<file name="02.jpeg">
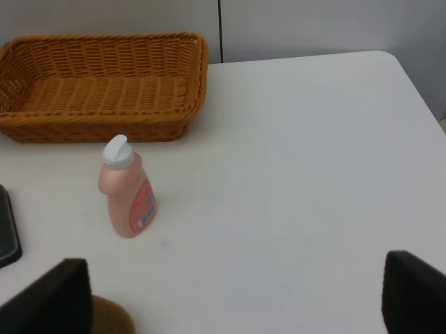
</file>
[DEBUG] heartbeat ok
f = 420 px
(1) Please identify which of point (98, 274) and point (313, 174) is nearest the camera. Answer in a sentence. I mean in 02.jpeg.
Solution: Point (98, 274) is closest.
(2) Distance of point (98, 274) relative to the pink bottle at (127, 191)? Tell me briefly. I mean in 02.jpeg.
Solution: Best guess: 3.6 inches.
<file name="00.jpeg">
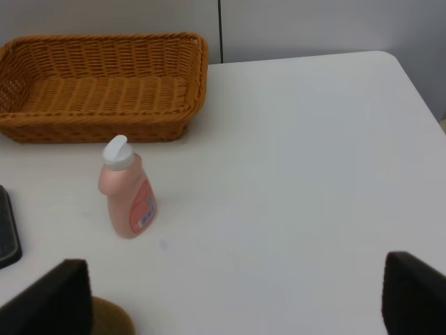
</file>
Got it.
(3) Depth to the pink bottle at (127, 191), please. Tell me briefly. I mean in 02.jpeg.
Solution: 16.3 inches from the camera.
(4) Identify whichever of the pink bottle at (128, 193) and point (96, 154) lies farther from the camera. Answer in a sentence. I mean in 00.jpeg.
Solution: My answer is point (96, 154).
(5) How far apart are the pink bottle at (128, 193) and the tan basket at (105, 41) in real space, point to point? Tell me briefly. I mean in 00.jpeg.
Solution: 12.0 inches
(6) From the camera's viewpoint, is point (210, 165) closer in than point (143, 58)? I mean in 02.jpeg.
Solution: yes
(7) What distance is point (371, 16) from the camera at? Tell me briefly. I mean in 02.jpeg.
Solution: Estimated at 25.6 inches.
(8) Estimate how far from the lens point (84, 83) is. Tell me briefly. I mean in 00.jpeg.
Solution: Around 26.0 inches.
